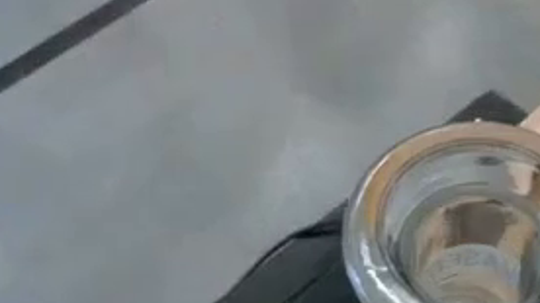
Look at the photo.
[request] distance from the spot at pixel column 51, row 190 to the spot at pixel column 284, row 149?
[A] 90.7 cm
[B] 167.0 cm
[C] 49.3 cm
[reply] [C]
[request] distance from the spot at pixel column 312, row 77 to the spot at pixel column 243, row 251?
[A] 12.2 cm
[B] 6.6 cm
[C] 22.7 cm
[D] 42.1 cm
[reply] [D]
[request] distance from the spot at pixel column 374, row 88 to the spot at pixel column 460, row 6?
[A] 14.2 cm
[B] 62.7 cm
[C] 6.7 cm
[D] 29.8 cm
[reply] [D]
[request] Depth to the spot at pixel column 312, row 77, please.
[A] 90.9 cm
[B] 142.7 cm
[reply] [B]
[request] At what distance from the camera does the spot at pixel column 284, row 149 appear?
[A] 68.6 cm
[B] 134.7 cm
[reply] [B]
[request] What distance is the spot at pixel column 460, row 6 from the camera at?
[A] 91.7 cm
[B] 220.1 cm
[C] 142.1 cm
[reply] [C]
